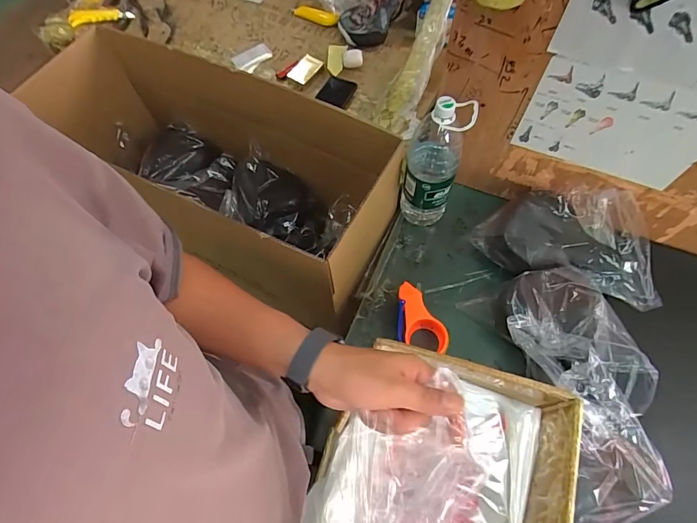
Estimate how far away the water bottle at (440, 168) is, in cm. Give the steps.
Edge pixels: (454, 98), (411, 223)
True size ≈ 26.2 cm
Size in the image = √((454 - 411)² + (223 - 98)²) = 132 px
Focal length ≈ 400 px
Distance from the camera = focal length × true size / size in the image = 400 × 26.2 / 132 = 79.4 cm
